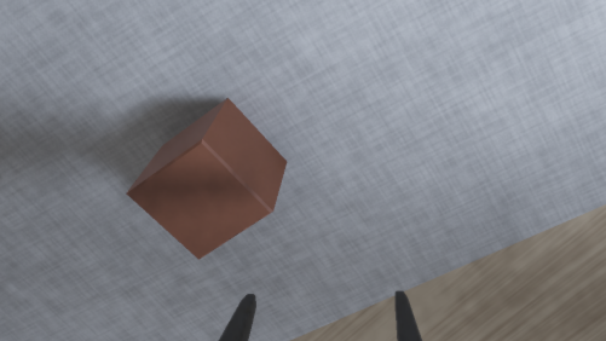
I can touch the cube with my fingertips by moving 3.6 cm left, 0.2 cm up and 4.5 cm forward.
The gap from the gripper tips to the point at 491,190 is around 9.6 cm.
